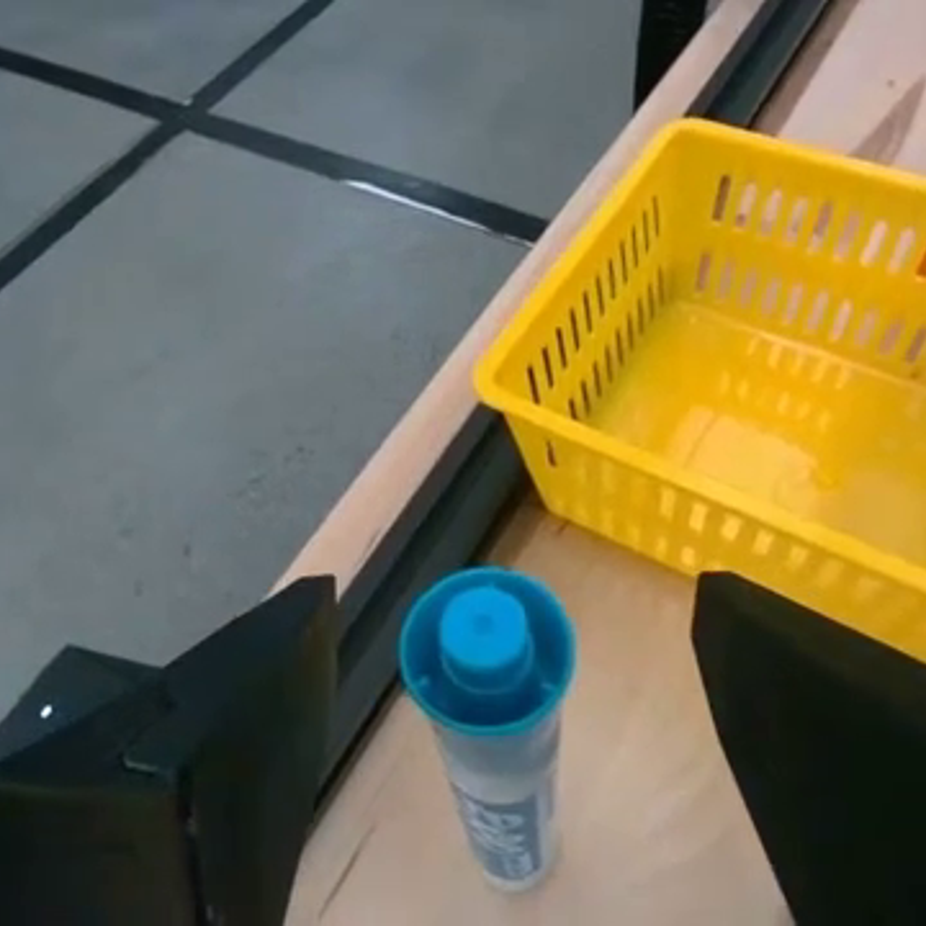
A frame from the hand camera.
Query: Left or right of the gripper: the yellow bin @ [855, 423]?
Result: right
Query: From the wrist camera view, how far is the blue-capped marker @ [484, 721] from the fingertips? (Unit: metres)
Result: roughly 0.025 metres
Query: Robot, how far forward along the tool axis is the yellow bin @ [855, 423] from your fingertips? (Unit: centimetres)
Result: roughly 12.5 centimetres
